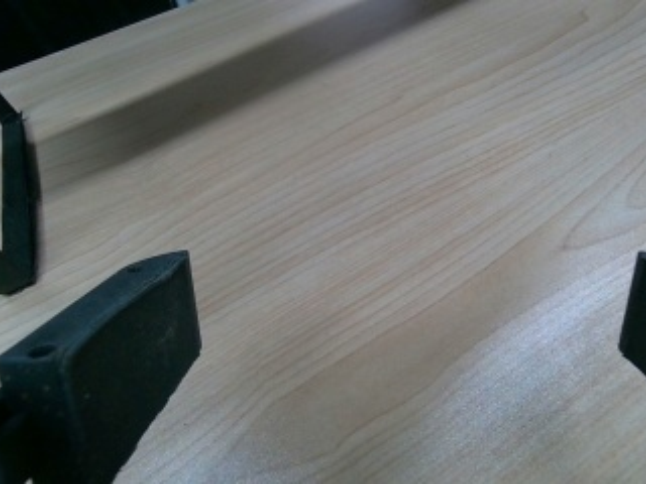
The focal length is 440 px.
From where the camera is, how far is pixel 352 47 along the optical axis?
36.2cm

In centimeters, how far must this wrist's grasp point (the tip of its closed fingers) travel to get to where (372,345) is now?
6.2

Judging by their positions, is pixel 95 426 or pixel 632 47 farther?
pixel 632 47

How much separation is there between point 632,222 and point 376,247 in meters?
0.109

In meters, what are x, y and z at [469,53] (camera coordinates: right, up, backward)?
(0.106, 0.137, -0.308)

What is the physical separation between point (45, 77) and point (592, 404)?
21.77 inches

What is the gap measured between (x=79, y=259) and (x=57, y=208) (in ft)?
0.207

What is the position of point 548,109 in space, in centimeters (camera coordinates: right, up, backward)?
(12.9, 7.6, -23.9)

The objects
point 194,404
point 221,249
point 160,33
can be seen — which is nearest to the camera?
point 194,404

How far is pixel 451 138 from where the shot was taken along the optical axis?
24.3 centimetres

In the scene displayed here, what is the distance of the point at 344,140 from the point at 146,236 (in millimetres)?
125

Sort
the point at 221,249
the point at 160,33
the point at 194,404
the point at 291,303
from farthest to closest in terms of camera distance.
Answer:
1. the point at 160,33
2. the point at 221,249
3. the point at 291,303
4. the point at 194,404

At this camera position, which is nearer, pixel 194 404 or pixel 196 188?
pixel 194 404

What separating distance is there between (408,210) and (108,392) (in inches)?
6.48

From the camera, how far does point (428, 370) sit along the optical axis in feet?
0.496

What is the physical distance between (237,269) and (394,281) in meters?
0.076

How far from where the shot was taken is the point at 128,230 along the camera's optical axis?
0.835 ft

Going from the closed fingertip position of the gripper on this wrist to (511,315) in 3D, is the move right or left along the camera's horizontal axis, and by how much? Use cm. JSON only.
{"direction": "right", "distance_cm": 5.0}

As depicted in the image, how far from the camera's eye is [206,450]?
152 millimetres

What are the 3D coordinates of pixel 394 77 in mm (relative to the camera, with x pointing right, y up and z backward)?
(52, 117, -308)

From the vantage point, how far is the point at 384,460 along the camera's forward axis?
135 millimetres

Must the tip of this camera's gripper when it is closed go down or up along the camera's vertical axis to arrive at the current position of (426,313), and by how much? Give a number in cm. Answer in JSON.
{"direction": "down", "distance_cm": 2.1}

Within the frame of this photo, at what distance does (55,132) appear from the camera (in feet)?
1.221

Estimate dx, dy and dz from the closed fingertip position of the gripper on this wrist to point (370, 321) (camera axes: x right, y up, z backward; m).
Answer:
(-0.002, -0.025, -0.061)

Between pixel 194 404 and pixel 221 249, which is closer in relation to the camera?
pixel 194 404

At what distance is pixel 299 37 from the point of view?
40.5cm

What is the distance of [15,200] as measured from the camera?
0.961ft
